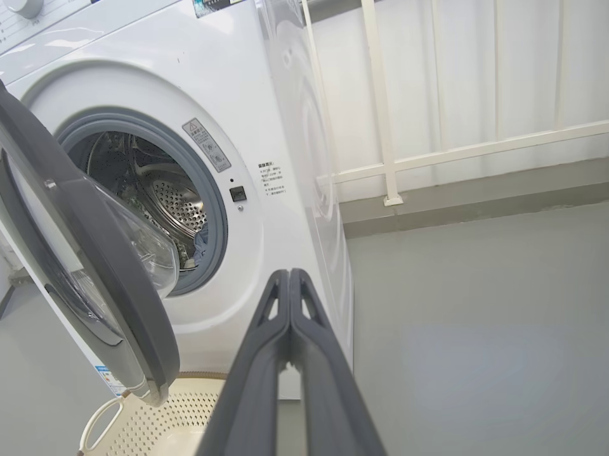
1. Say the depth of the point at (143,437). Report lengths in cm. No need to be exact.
56 centimeters
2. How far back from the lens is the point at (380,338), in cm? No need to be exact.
73 centimeters
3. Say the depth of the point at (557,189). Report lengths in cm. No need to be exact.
104 centimeters
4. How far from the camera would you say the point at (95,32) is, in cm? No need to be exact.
36 centimeters
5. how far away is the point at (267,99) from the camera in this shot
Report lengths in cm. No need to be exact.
36 centimeters
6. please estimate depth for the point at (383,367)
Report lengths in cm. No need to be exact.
65 centimeters
